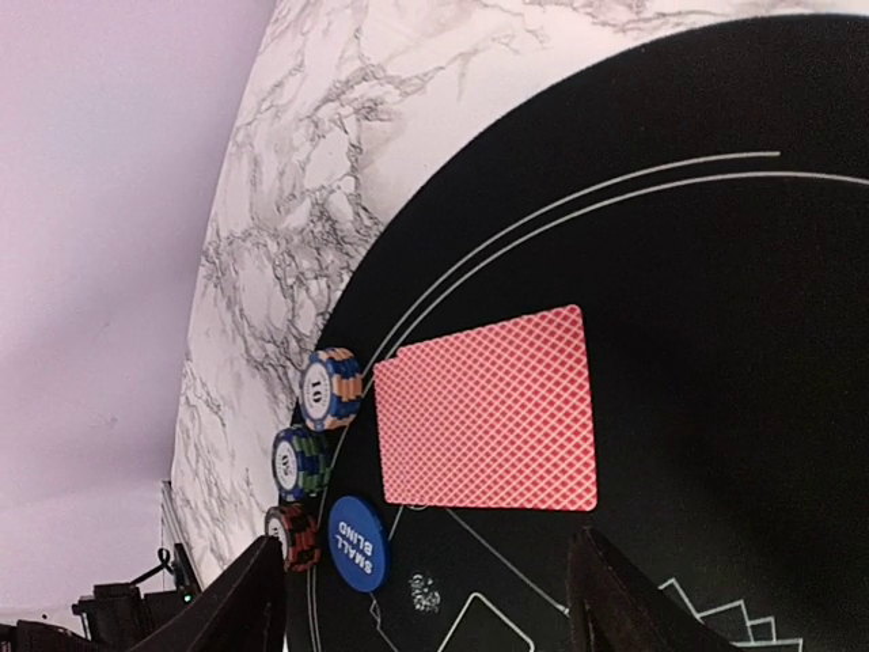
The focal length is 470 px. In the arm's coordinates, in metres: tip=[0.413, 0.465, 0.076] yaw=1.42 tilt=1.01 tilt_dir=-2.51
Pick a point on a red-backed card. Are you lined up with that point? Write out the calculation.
Red-backed card: pixel (484, 408)
Spot straight below the gripper: (569, 512)
Gap right in the picture ≈ -0.034 m
Gap up in the picture ≈ 0.034 m
Picture right, in the arm's axes = (cos(yaw), sin(yaw)) = (cos(1.42), sin(1.42)) = (0.150, 0.989)
Picture up, in the arm's axes = (-sin(yaw), cos(yaw)) = (-0.989, 0.150)
Move = gap right × picture right + gap up × picture up = -0.034 × (0.150, 0.989) + 0.034 × (-0.989, 0.150) = (-0.039, -0.029) m
New position = tip + move = (0.413, 0.465) + (-0.039, -0.029) = (0.374, 0.436) m
Distance to move = √((-0.039)² + (-0.029)²) = 0.049 m
Lined up (within 0.02 m)? 0.049 ≥ 0.02, so no
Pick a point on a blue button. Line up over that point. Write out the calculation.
Blue button: pixel (357, 535)
Spot straight below the gripper: (569, 512)
Gap right in the picture ≈ -0.111 m
Gap up in the picture ≈ -0.026 m
Picture right, in the arm's axes = (cos(yaw), sin(yaw)) = (cos(1.42), sin(1.42)) = (0.150, 0.989)
Picture up, in the arm's axes = (-sin(yaw), cos(yaw)) = (-0.989, 0.150)
Move = gap right × picture right + gap up × picture up = -0.111 × (0.150, 0.989) + (-0.026) × (-0.989, 0.150) = (0.009, -0.114) m
New position = tip + move = (0.413, 0.465) + (0.009, -0.114) = (0.422, 0.351) m
Distance to move = √(0.009² + (-0.114)²) = 0.114 m
Lined up already (within 0.02 m)? 0.114 ≥ 0.02, so no
